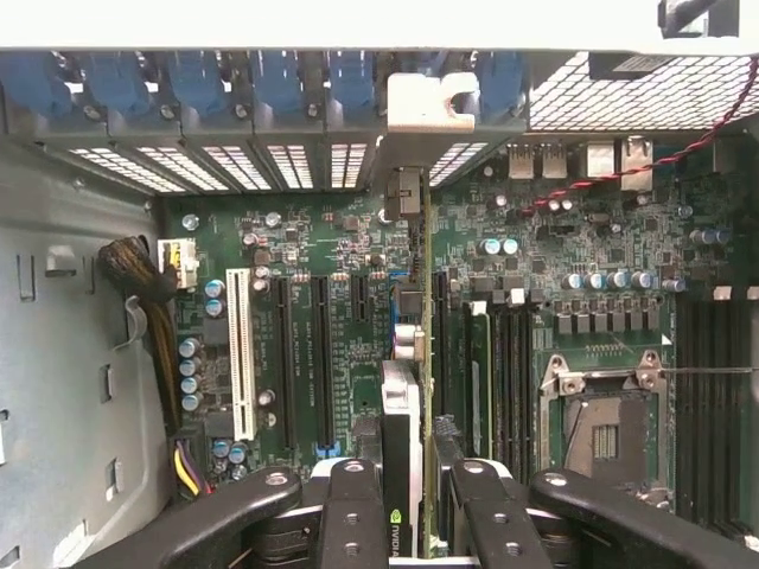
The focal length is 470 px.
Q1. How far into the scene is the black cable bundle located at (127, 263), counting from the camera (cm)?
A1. approx. 17.0 centimetres

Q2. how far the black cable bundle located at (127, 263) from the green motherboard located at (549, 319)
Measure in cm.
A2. approx. 20.8 centimetres

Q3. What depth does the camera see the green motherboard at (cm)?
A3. approx. 25.8 centimetres

